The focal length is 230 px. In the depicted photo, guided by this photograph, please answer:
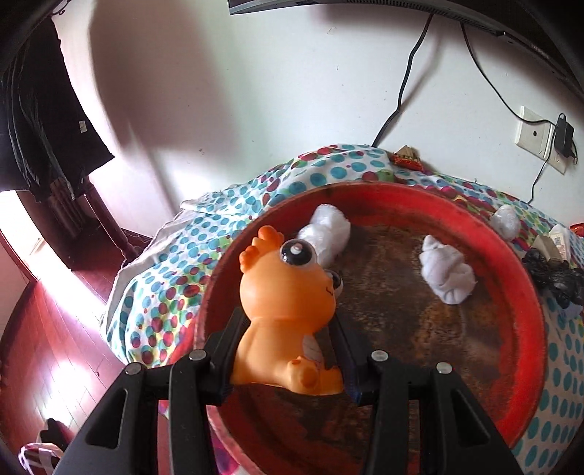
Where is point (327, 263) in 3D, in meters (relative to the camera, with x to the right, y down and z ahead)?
(0.035, 0.010, 0.197)

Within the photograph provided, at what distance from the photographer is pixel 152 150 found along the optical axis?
609 millimetres

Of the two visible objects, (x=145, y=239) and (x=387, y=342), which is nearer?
(x=387, y=342)

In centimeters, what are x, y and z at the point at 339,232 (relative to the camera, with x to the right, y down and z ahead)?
(4.9, -1.9, 20.8)

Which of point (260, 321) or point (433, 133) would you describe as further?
point (433, 133)

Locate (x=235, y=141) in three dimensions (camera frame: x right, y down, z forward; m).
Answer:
(-0.128, -0.270, 0.490)

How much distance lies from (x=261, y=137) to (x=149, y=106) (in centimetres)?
40.5

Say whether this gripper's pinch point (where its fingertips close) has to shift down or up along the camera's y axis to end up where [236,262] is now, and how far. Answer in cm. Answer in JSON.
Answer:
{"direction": "up", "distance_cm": 2.6}

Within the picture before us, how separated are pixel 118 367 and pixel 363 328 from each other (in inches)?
42.42

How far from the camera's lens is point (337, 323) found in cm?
9.6

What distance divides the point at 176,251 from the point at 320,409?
0.46 m

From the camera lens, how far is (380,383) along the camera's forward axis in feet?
0.20

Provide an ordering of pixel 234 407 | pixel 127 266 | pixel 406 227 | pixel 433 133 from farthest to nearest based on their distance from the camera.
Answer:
pixel 127 266 > pixel 433 133 > pixel 406 227 > pixel 234 407

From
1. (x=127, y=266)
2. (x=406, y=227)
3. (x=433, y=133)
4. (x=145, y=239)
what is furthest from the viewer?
(x=145, y=239)

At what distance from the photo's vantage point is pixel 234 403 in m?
0.12

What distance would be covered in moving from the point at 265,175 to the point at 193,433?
19.84 inches

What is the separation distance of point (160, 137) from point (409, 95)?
2.232ft

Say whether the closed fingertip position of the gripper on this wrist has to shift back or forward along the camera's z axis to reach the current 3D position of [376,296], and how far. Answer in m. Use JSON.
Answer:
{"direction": "forward", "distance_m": 0.061}

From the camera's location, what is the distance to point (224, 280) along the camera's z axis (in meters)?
0.18

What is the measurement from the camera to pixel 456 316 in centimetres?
16.2

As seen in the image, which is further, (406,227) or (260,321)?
(406,227)

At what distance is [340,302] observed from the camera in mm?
193

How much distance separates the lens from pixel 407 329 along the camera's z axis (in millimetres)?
165

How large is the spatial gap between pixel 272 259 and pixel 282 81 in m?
0.41

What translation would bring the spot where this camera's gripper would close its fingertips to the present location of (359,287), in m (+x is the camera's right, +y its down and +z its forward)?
(0.067, -0.002, 0.070)

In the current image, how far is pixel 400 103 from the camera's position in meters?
0.29

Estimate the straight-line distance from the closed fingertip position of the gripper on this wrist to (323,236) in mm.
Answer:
87
